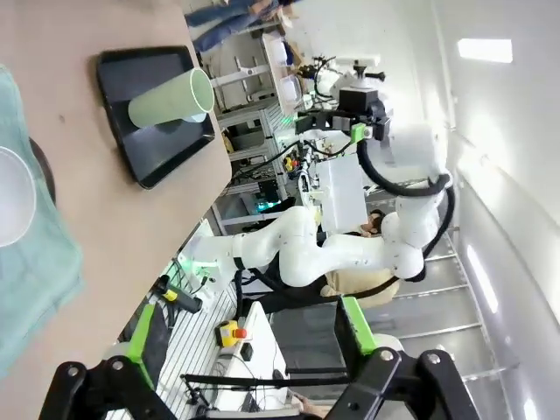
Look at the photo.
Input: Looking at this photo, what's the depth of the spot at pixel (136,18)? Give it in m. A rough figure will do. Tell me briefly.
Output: The spot at pixel (136,18) lies at roughly 0.59 m from the camera.
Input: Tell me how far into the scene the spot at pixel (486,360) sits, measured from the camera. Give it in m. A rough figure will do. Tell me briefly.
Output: The spot at pixel (486,360) is at a depth of 2.27 m.
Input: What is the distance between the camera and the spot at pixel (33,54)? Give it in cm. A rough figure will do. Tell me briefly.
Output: The distance between the lens and the spot at pixel (33,54) is 34 cm.
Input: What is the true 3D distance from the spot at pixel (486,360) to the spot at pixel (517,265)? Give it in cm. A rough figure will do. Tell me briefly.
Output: The spot at pixel (486,360) and the spot at pixel (517,265) are 93 cm apart.
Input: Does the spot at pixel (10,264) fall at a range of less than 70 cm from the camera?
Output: yes
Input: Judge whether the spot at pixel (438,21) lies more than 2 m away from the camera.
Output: yes
